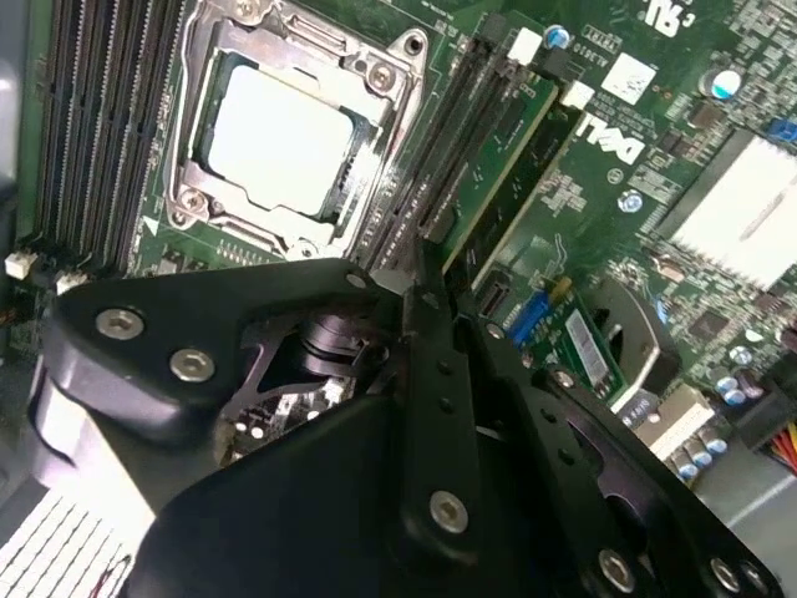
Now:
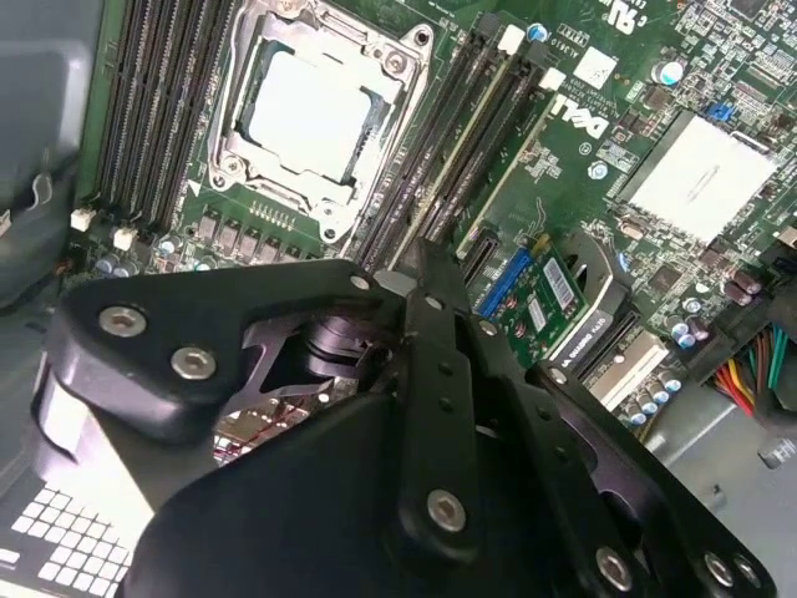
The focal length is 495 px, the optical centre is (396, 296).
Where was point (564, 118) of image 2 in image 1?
[590, 140]
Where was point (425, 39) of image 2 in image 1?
[418, 47]
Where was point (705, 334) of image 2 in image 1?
[758, 391]
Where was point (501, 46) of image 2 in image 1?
[512, 54]
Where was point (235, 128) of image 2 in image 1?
[193, 158]
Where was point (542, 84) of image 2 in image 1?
[564, 101]
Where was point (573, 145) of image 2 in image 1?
[600, 172]
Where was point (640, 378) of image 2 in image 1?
[679, 440]
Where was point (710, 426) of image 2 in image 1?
[765, 499]
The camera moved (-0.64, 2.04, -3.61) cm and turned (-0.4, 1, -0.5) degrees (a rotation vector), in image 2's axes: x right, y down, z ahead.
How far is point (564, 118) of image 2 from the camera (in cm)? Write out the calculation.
Same point in image 1: (590, 140)
Lens distortion: small
Without the rotation = (590, 140) rotated by (0.4, -1, 0.5) degrees = (582, 139)
Disparity in y = 139 - 118 = 21 px
Pixels from centre = 139 - 296 = -157 px
Depth = (focal length · move down - pixels from centre · move ahead) / disparity = (495 · 2.04 - (-157) · (-3.61)) / 21 = (1009.8 - 566.77) / 21 = 443.03 / 21 = 21.1 cm
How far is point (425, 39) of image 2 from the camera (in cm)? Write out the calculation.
Same point in image 1: (418, 47)
Lens distortion: small
Without the rotation = (418, 47) rotated by (0.4, -1, 0.5) degrees = (412, 43)
Disparity in x = 412 - 425 = -13 px
Pixels from centre = 412 - 396 = 16 px
Depth = (focal length · move right - pixels from centre · move ahead) / disparity = (495 · (-0.64) - 16 · (-3.61)) / (-13) = (-316.8 - (-57.76)) / (-13) = -259.04 / (-13) = 19.9 cm
